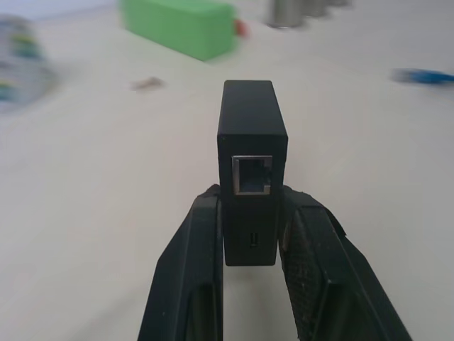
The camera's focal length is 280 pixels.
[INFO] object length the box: 7 cm.
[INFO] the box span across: 2 cm.
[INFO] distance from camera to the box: 8 cm.
